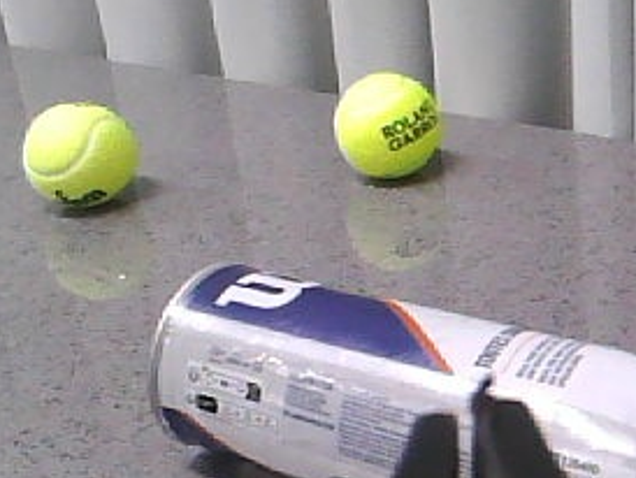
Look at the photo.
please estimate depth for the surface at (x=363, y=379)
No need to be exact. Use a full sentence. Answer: The z-distance from the camera to the surface at (x=363, y=379) is 16 inches.
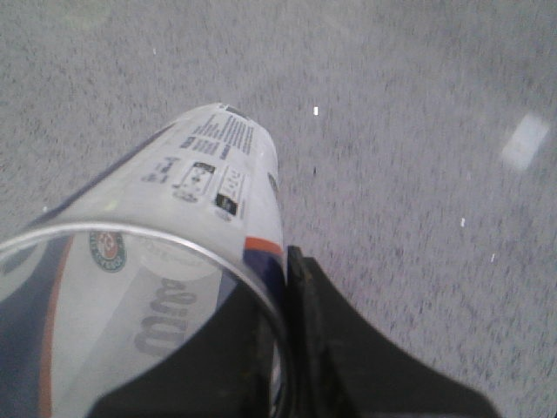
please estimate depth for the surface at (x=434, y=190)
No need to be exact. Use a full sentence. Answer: The z-distance from the camera to the surface at (x=434, y=190) is 14 inches.
